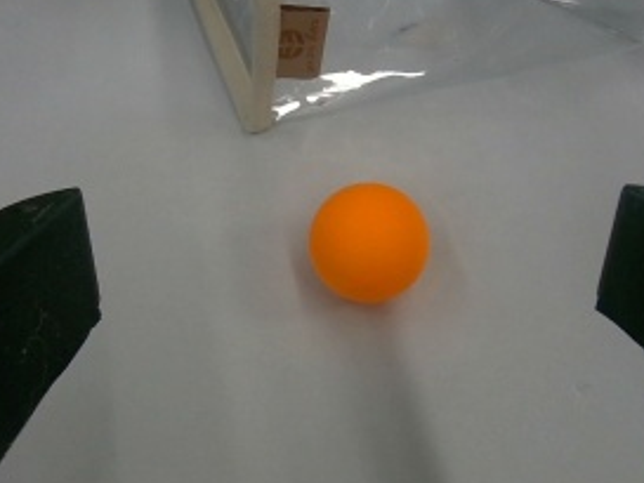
Measured lengthwise in real life, which is shorter, the ball near [369, 243] or the small brown tag near [303, 41]? Answer: small brown tag
Which direction on screen, down or up, brings the small brown tag near [303, 41] to the ball near [369, 243]? Answer: down
